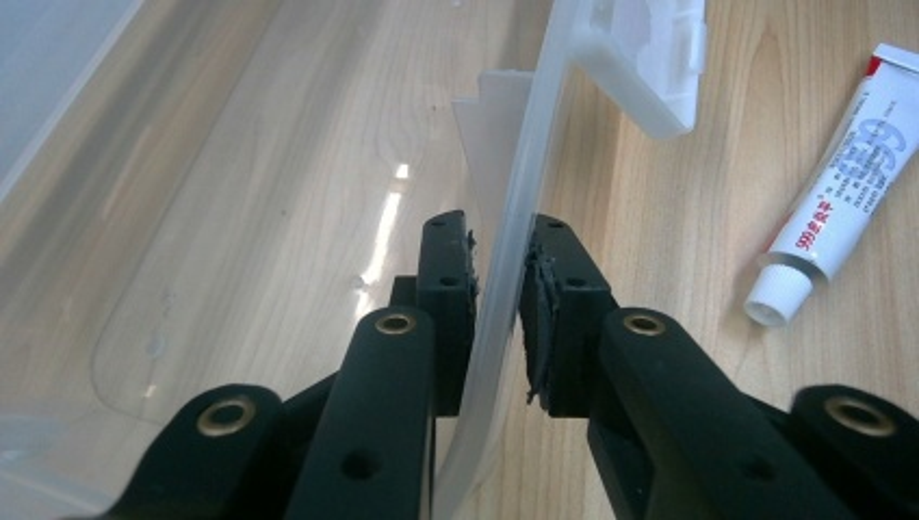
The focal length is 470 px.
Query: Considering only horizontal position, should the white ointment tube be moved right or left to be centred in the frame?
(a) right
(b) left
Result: b
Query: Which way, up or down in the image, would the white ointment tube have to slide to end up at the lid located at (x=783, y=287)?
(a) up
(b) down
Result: b
